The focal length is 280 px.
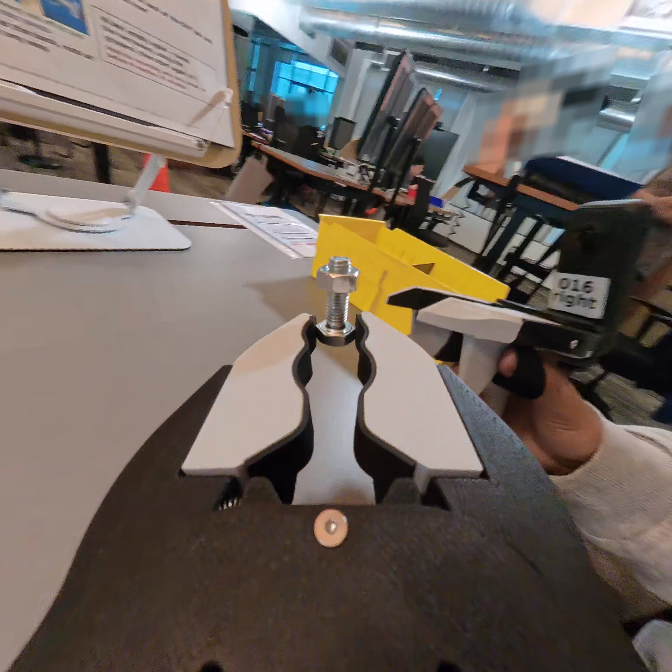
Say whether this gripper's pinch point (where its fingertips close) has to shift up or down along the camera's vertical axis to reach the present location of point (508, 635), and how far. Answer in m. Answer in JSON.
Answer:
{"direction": "down", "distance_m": 0.051}

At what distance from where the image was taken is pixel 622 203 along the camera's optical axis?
18.2cm

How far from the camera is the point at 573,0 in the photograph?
117.80 inches

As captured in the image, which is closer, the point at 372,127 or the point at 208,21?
the point at 208,21

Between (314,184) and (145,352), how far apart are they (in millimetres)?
2453

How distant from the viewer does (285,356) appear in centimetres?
9.8

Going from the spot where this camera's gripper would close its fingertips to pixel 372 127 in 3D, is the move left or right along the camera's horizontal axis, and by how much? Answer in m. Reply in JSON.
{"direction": "right", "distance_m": 0.129}

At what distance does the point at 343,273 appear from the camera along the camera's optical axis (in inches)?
4.51

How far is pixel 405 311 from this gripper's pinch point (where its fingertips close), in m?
0.275

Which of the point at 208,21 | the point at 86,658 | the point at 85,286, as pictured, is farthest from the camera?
the point at 208,21

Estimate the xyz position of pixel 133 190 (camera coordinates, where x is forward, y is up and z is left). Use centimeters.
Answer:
(41.8, 21.5, 30.0)

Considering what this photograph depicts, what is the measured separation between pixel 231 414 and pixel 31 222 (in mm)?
447

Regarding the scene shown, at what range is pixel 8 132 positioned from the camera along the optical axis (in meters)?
2.624

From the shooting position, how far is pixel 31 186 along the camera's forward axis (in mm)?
412

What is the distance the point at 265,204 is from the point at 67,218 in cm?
256.2

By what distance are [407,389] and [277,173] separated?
2.772m

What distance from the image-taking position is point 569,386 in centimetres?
19.9

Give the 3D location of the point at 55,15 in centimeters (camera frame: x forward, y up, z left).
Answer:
(23.9, 27.1, 23.7)

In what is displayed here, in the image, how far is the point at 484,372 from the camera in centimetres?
18.0

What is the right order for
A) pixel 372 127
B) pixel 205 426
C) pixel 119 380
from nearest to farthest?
1. pixel 205 426
2. pixel 119 380
3. pixel 372 127

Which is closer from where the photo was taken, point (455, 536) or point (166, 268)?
point (455, 536)

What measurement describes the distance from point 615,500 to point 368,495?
18.4 centimetres

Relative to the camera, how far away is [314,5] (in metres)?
4.982

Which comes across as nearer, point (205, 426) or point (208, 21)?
point (205, 426)

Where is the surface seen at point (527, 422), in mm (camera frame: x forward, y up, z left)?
(220, -67, -150)

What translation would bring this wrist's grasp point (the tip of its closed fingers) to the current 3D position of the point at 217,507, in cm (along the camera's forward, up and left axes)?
(-8.7, -4.4, 2.2)

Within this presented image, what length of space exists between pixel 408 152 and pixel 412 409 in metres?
1.592
